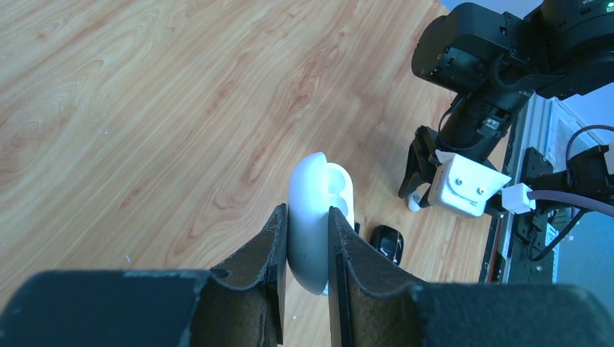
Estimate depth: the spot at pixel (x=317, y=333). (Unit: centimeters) ~33.9 centimeters.
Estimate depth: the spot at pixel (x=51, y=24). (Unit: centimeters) ~31.3 centimeters.
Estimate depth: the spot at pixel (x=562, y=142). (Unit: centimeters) ~67.7 centimeters.
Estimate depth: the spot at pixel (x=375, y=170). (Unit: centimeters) ~43.5 centimeters.
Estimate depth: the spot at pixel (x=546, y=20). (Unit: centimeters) ~25.7 centimeters.
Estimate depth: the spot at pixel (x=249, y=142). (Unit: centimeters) ~36.8 centimeters.
